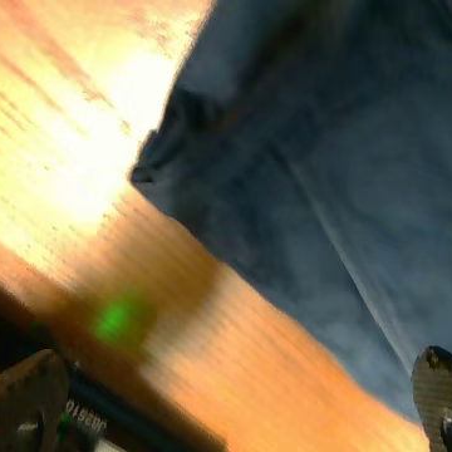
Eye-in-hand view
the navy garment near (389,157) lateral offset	Right by 5.3 cm
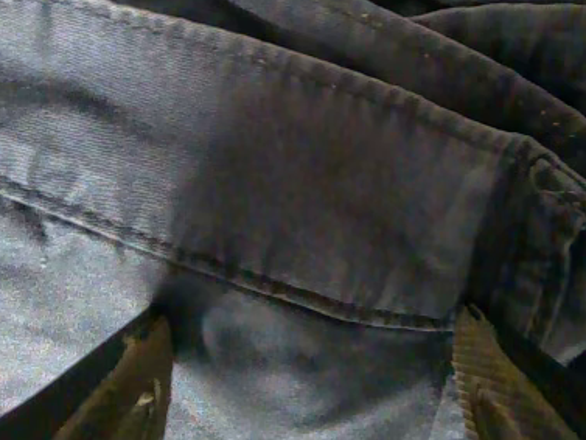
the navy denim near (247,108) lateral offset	Left by 1.0 cm
